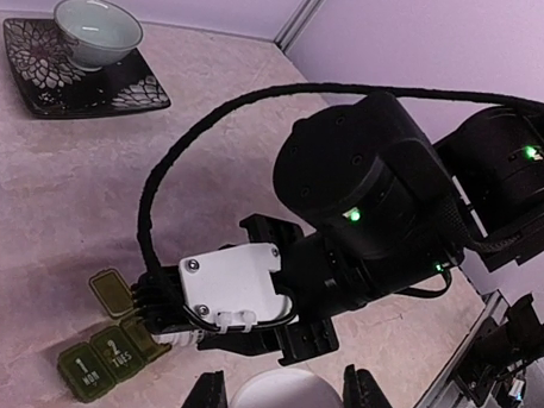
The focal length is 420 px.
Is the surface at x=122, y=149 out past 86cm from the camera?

No

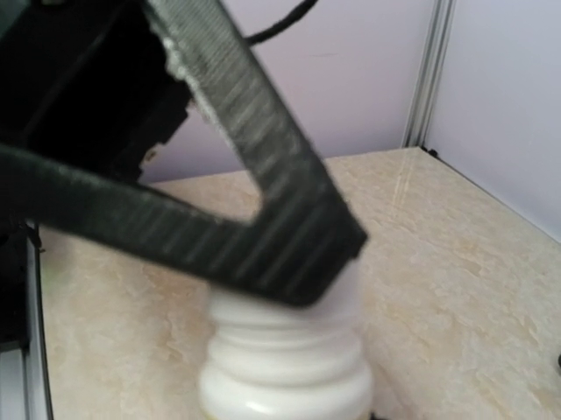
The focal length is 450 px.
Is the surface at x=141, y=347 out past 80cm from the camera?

No

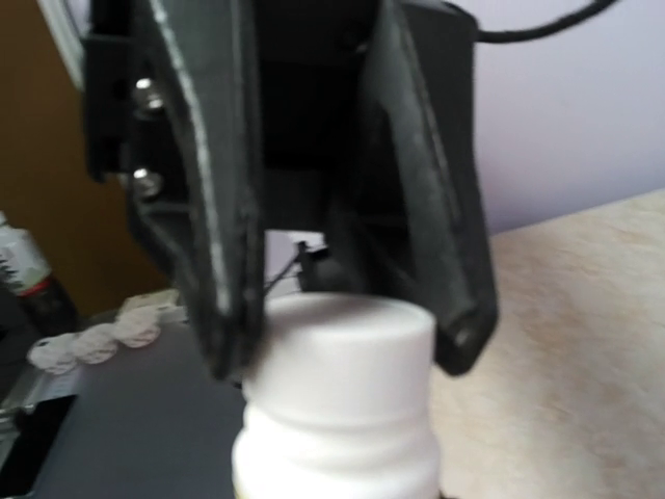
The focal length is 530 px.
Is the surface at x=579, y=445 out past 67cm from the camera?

No

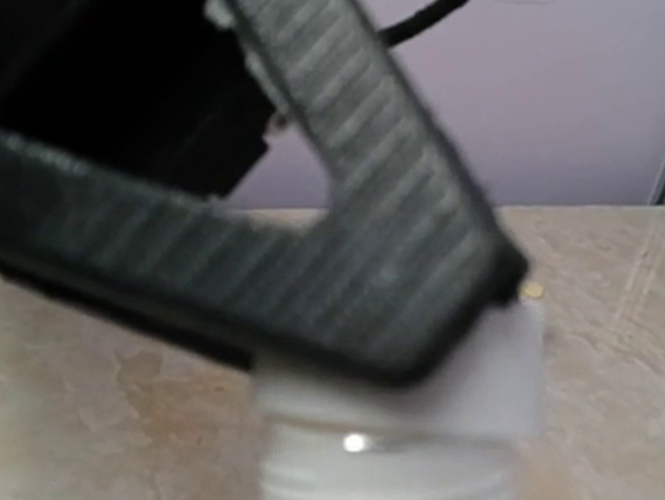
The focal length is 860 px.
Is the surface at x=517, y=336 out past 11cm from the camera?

No

